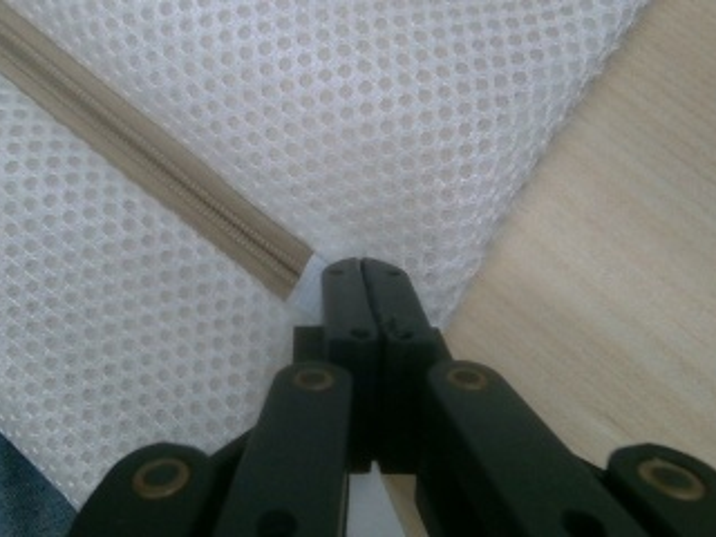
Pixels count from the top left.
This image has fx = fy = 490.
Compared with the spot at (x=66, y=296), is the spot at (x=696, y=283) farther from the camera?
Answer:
Yes.
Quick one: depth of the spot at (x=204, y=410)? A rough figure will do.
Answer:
93mm.
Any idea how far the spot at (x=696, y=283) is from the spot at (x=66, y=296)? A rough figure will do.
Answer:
135mm.
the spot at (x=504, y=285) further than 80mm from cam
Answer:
Yes.
